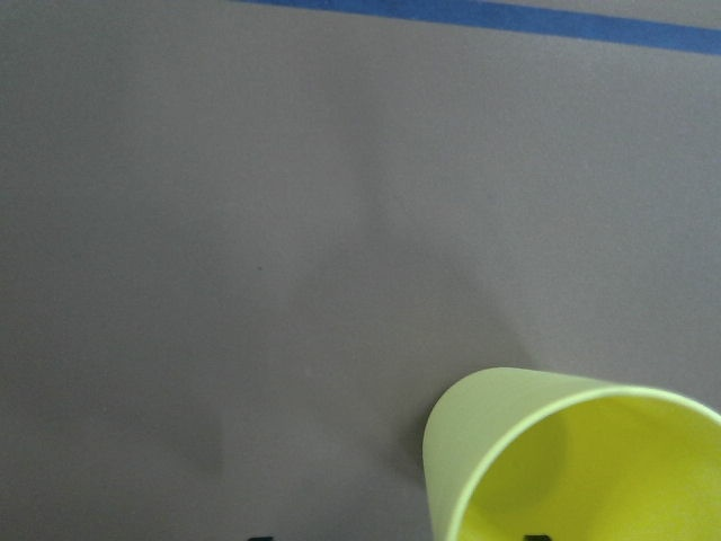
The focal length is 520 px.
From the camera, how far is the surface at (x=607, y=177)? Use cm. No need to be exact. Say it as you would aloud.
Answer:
Nineteen centimetres.
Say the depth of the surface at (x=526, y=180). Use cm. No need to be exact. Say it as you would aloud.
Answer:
Nineteen centimetres.
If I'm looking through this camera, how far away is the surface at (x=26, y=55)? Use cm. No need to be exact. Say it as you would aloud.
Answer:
Eighteen centimetres.
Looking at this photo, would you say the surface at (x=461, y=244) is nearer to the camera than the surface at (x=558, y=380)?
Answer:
No.
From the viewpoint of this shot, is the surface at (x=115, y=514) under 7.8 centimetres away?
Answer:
No.
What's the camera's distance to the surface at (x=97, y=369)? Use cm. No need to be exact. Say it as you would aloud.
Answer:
Eighteen centimetres.
